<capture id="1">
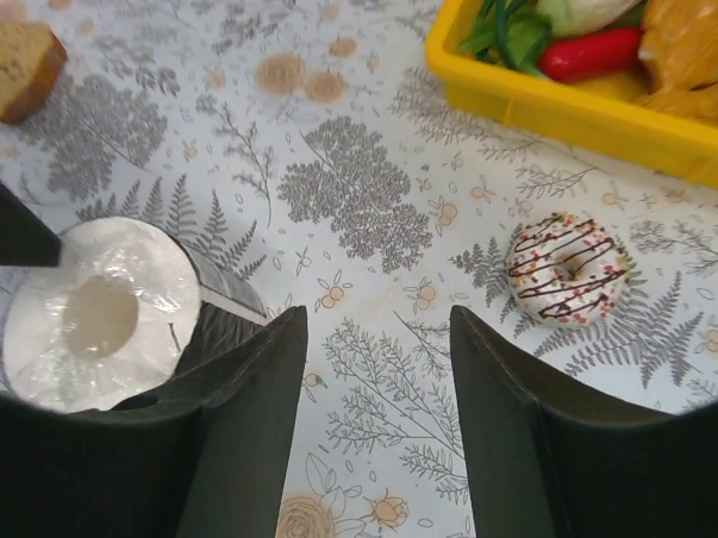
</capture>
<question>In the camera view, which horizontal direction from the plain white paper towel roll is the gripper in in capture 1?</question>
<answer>right</answer>
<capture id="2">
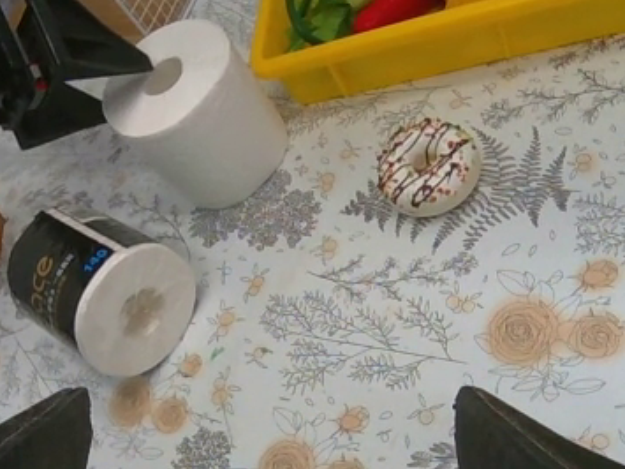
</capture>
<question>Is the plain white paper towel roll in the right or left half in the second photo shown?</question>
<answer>left</answer>
